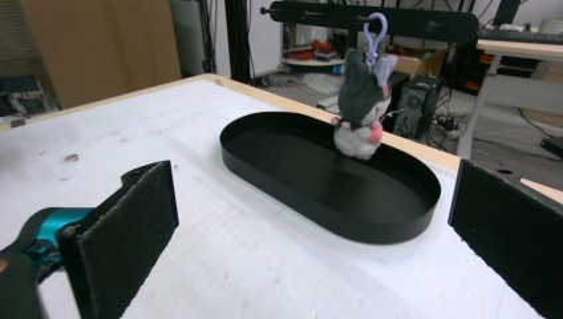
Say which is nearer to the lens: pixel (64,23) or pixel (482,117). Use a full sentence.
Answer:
Comparing how far pixel (64,23) and pixel (482,117) are from the camera, the nearer is pixel (64,23).
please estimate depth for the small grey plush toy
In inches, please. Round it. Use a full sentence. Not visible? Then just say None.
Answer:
The small grey plush toy appears at a camera distance of 13 inches.
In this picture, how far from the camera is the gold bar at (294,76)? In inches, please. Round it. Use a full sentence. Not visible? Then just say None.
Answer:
None
